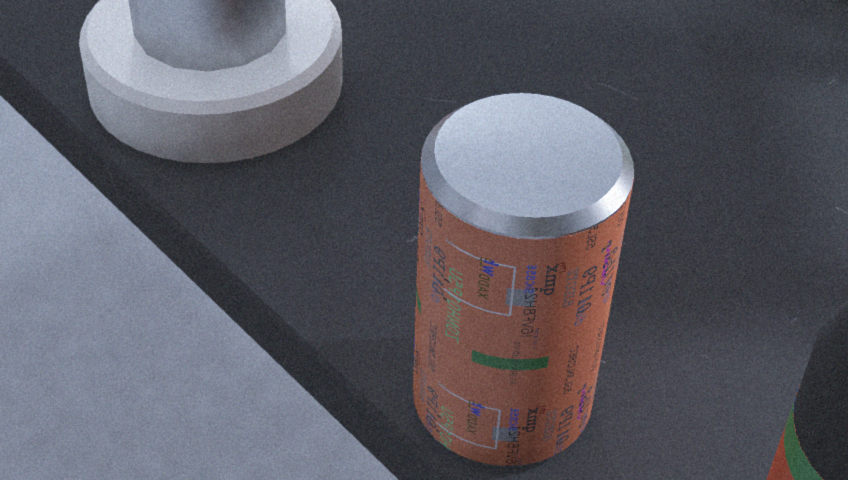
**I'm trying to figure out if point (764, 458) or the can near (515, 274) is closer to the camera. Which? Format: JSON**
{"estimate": "can near (515, 274)"}

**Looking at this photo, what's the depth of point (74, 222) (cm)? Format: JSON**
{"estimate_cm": 151.7}

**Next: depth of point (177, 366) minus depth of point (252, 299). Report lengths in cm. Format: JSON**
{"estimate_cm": 83.6}

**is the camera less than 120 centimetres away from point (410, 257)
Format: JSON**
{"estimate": true}

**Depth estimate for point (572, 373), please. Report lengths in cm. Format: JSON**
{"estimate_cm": 44.8}

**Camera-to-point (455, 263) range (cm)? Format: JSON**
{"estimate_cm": 41.4}

